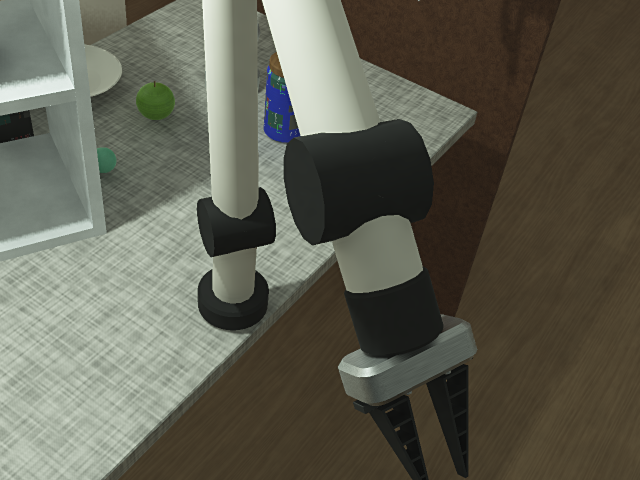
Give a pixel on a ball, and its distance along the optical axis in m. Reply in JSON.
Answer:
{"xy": [106, 159], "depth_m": 1.243}

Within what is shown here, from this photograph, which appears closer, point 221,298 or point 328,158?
point 328,158

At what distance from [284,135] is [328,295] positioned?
990 millimetres

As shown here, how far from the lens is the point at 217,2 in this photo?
808mm

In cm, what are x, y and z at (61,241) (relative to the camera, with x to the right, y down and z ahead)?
(-36.4, 0.2, 114.7)

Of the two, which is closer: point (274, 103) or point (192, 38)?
point (274, 103)

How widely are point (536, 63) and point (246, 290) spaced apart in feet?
2.997

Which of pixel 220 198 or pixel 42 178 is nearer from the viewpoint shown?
pixel 220 198

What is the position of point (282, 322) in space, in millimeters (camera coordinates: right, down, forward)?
(-101, 222, 2195)

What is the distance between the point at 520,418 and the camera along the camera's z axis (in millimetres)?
2051

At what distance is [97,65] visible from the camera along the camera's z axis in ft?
4.786

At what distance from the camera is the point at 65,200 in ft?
3.910

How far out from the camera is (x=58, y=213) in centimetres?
117.1

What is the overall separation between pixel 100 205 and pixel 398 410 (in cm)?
68.5

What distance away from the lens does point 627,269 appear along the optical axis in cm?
247.6

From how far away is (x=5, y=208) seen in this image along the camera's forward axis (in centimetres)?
116.8

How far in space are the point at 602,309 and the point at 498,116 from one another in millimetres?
848

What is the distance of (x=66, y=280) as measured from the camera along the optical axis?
3.632 feet
